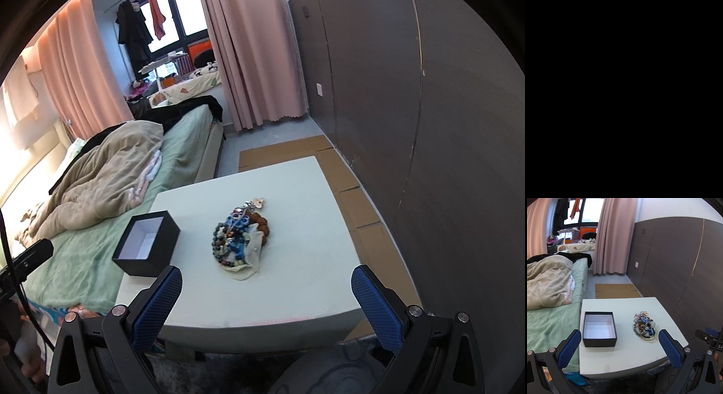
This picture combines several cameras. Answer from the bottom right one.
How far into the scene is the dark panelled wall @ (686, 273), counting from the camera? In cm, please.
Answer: ~66.1 cm.
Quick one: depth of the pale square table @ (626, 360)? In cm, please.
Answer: ~24.0 cm.
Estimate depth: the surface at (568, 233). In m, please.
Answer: ~1.679 m.
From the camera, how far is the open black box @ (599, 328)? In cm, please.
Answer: ~32.5 cm.
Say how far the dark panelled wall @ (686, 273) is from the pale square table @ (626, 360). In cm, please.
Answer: ~78.7 cm.
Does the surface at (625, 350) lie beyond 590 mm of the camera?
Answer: No.
